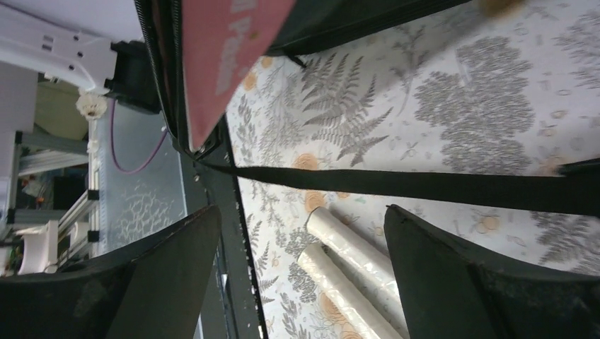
Q1. From the wrist camera view, how far is the black strap near (x=424, y=185) from the fingertips?
A1. Approximately 163 millimetres.

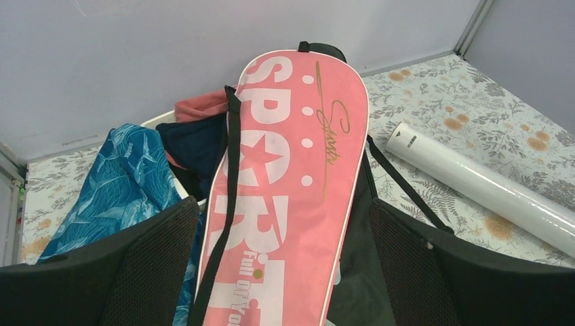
Q2. From the wrist camera view, how far is the pink bag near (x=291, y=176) from the fingertips?
A2. Approximately 263 millimetres.

